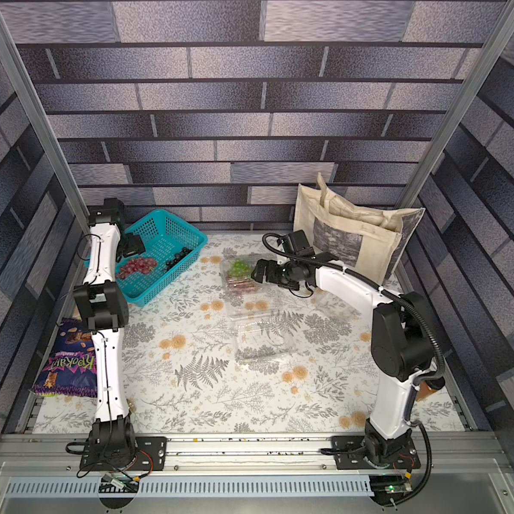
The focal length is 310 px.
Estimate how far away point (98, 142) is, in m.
0.981
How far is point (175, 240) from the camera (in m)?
1.189
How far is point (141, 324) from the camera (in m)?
0.982
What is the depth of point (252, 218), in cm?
123.5
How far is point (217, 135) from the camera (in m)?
0.976
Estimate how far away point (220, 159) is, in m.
1.040
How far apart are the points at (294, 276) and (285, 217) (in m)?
0.490
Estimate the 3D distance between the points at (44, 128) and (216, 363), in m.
0.851
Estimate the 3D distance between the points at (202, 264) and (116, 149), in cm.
48.0
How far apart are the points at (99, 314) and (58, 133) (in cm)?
61.3
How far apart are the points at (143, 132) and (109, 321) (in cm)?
59.2
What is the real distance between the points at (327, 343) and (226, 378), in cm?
32.5
